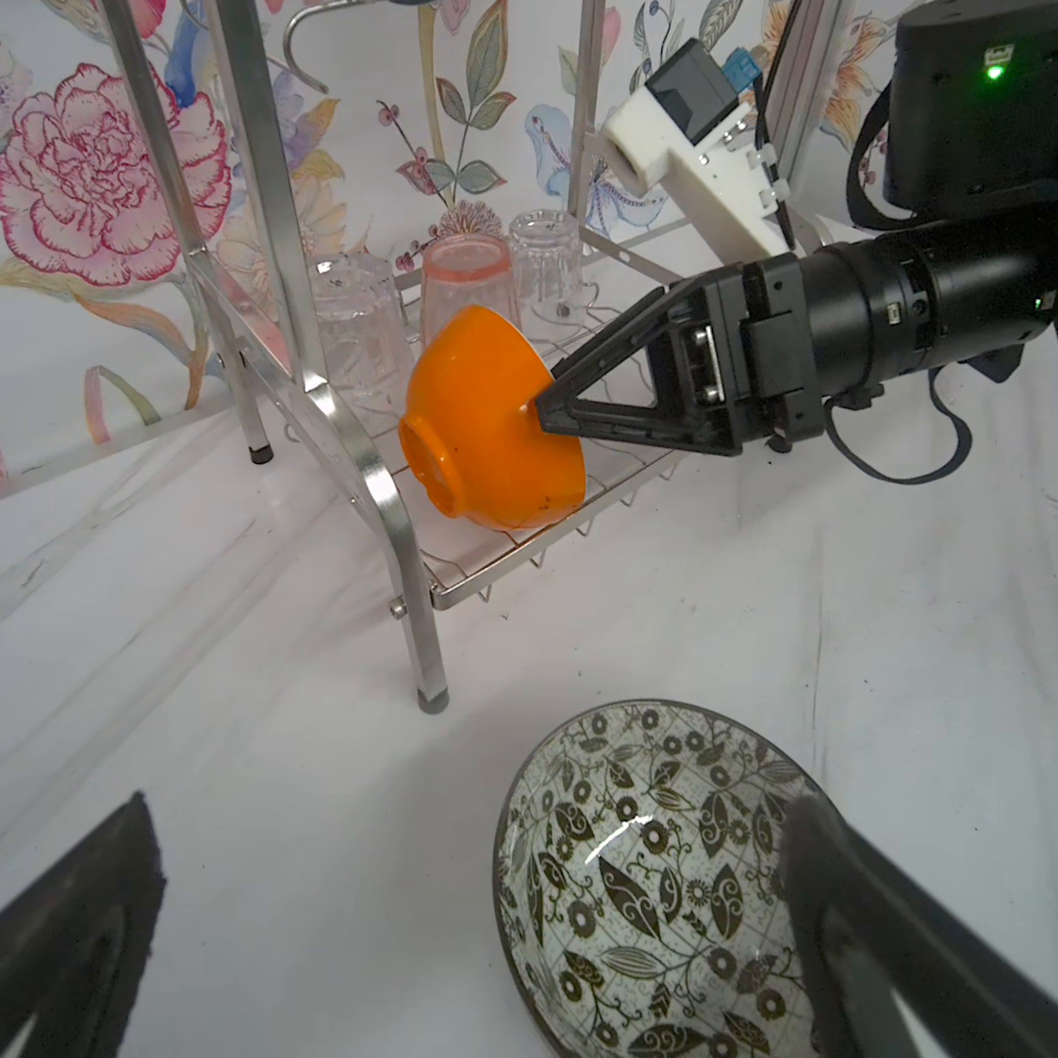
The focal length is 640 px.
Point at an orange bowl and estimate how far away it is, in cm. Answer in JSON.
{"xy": [502, 474], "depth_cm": 29.7}
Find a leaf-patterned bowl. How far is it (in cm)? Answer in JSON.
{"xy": [646, 937], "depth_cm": 23.2}
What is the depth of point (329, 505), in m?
0.436
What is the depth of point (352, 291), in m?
0.349
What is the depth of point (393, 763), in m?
0.312
